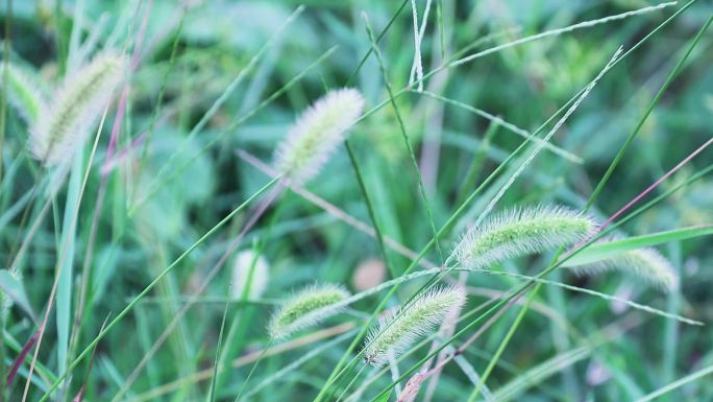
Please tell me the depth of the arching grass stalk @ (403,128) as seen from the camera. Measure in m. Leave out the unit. 0.469
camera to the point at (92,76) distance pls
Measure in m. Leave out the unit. 0.492
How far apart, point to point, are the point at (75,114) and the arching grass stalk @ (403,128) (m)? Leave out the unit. 0.129
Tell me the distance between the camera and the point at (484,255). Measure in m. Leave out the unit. 0.444
